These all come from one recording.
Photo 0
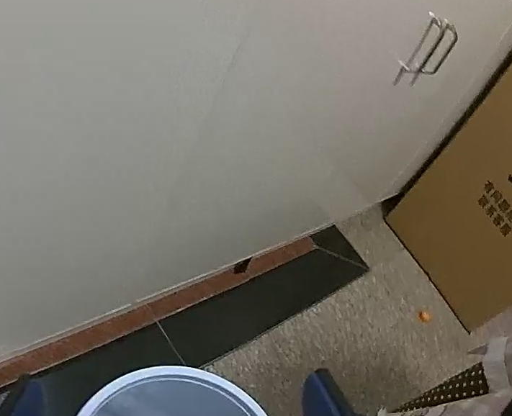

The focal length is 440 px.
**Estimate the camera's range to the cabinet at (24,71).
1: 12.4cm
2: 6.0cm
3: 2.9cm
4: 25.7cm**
4

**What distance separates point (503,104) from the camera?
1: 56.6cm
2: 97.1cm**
2

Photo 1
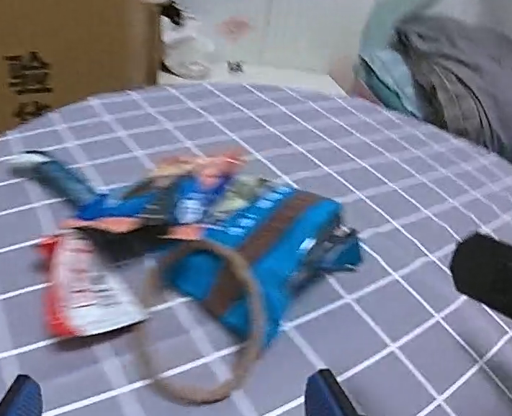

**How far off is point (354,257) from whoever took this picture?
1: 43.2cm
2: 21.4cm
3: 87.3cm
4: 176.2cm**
2

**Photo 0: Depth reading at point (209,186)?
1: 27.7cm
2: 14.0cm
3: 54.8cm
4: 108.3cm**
3

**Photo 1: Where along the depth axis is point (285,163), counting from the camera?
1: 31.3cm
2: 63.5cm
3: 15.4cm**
1

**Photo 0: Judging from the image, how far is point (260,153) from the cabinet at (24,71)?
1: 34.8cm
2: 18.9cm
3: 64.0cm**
1

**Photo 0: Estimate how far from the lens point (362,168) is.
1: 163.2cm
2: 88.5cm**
2

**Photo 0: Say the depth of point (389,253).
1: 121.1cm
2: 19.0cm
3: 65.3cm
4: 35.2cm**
1

